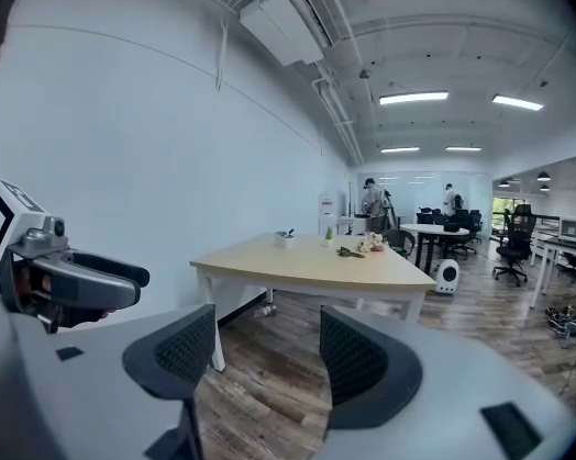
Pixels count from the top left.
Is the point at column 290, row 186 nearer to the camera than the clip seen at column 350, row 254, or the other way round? The clip seen at column 350, row 254
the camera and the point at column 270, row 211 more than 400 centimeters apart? Nope
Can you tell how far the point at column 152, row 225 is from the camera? 77.8 centimeters
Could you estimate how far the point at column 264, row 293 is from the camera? 182.6 centimeters
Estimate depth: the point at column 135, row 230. 69.2 centimeters
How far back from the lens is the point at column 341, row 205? 502.8 centimeters
